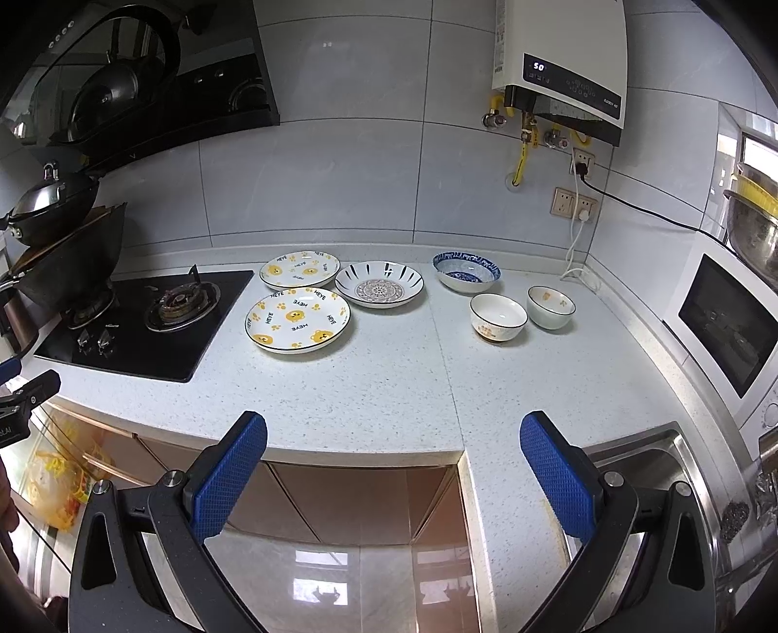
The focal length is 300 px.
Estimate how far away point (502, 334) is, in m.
0.49
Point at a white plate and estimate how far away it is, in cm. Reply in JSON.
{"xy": [298, 319], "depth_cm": 53.7}
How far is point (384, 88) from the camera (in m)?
0.51
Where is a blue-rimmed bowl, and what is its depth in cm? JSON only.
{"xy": [455, 267], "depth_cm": 72.9}
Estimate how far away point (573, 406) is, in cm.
40.3
